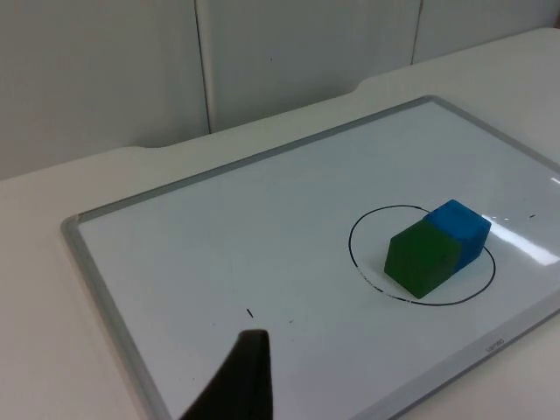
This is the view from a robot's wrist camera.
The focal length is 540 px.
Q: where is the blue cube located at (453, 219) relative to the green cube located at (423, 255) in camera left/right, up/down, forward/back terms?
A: 4.0 cm to the right / 3.4 cm up / 3.8 cm forward
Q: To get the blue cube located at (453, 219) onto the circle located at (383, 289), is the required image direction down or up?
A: Down
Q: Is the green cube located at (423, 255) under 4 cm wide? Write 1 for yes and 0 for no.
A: 0
